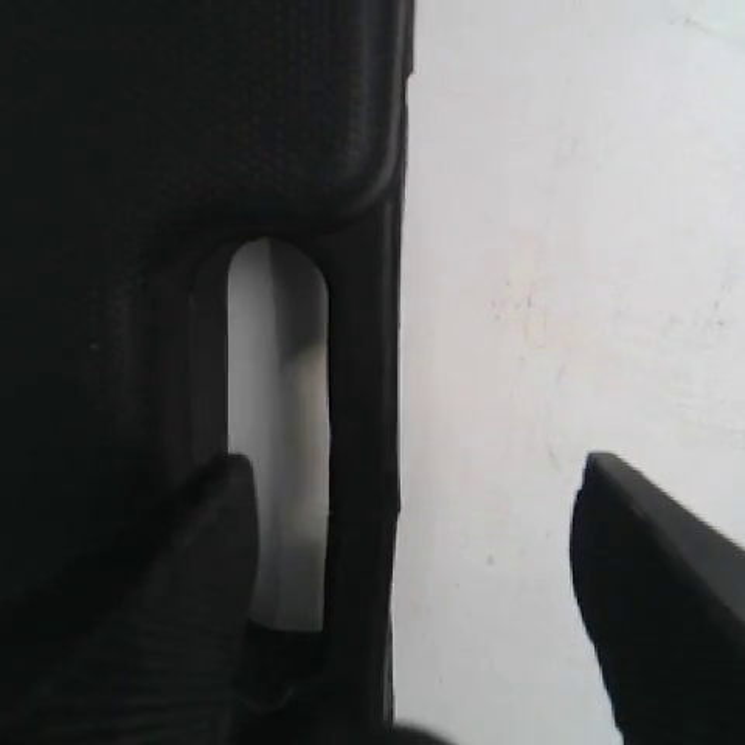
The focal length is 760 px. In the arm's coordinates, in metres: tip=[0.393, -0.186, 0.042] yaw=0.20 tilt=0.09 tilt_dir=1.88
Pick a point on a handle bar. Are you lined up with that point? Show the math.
Handle bar: at (359, 404)
Where the gripper would land: (416, 387)
Gap right in the image: about -0.011 m
Gap up in the image: about 0.013 m (measured parallel to the ground, though from here the point appears below the landing spot)
Image right, in the arm's axes = (cos(yaw), sin(yaw)) = (cos(0.20), sin(0.20)) = (0.980, 0.199)
Image up, in the arm's axes = (-sin(yaw), cos(yaw)) = (-0.199, 0.980)
Move = gap right * image right + gap up * image up = -0.011 * (0.980, 0.199) + 0.013 * (-0.199, 0.980) = (-0.013, 0.011) m
New position = tip + move = (0.393, -0.186) + (-0.013, 0.011) = (0.380, -0.175) m
Distance to move = sqrt((-0.013)^2 + 0.011^2) = 0.017 m
Lined up (within 0.02 m)? 0.017 < 0.02, so yes
